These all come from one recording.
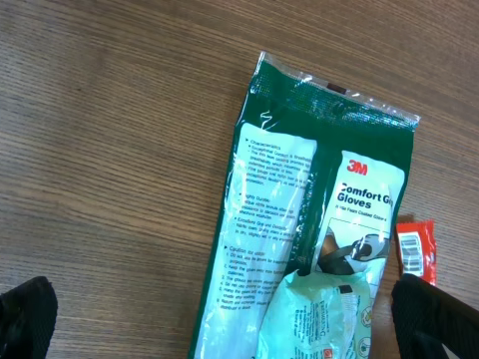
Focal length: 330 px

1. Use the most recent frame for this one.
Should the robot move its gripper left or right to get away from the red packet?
left
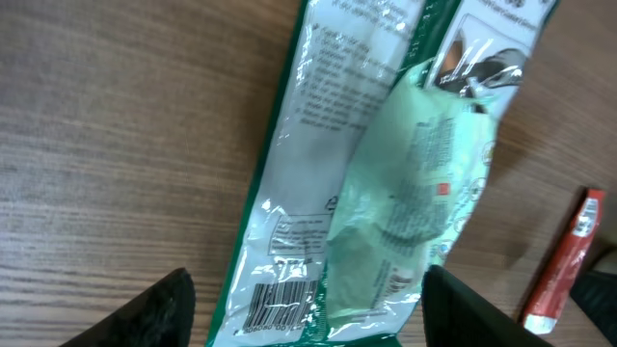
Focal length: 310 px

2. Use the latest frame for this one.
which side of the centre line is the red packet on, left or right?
right
